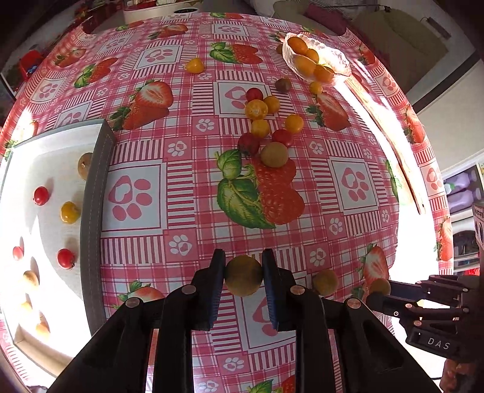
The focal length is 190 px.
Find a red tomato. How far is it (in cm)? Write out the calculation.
Location: (281, 135)
Edges: (272, 132), (293, 141)
Apparent size = sqrt((293 - 272)^2 + (141 - 132)^2) = 23 px
True size ≈ 2.3 cm
Distance = focal length * true size / apparent size = 190 * 2.3 / 23 = 19.0 cm
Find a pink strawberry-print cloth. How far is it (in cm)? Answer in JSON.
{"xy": [165, 223], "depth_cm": 15.4}
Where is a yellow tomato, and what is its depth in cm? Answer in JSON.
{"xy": [256, 109], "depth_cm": 18.0}
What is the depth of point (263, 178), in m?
0.182
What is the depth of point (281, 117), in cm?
20.8
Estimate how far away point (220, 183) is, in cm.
17.2
